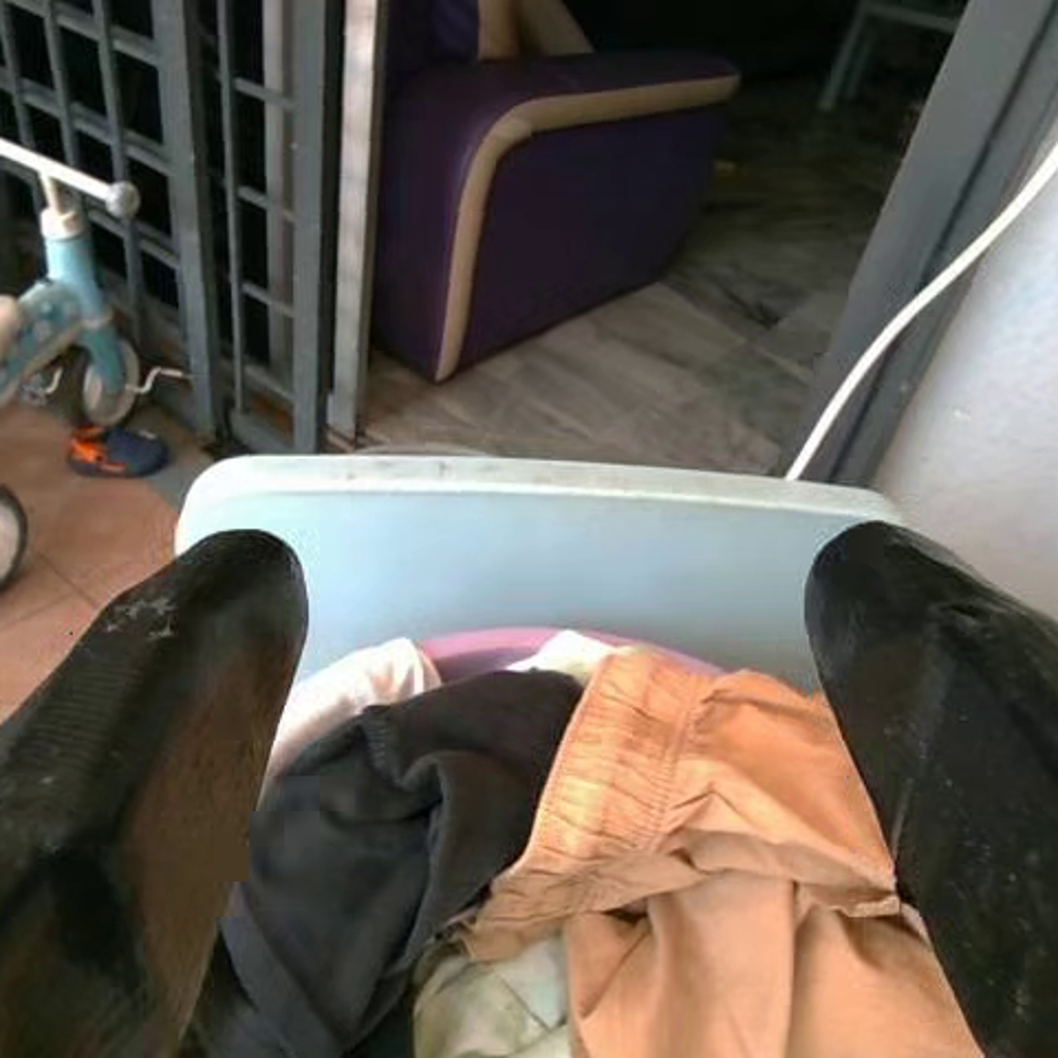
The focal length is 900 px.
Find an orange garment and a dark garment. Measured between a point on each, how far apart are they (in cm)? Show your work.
Orange garment: pixel (708, 860), depth ≈ 29.4 cm
Dark garment: pixel (391, 825), depth ≈ 27.2 cm
Offset across the image ≈ 10.4 cm
Depth offset = 29.4 - 27.2 = 2.2 cm
Total distance = √(offset across the image² + depth offset²) = √(10.4² + 2.2²) = 10.6 cm
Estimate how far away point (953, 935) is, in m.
0.075
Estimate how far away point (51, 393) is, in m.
1.267
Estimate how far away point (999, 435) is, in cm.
76.2
